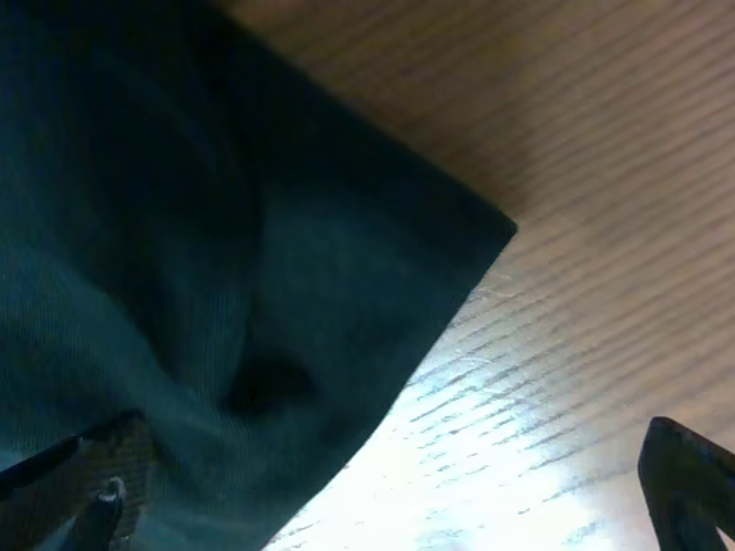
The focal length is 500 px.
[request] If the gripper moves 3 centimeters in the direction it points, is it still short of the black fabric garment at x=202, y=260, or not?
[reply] Yes.
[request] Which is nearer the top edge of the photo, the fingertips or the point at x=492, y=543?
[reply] The fingertips are closer to the top edge than the point at x=492, y=543.
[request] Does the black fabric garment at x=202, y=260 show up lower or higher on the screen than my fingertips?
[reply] The black fabric garment at x=202, y=260 is higher in the picture.
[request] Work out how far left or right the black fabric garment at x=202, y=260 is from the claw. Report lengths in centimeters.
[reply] Maybe 4.8 centimeters to the left.
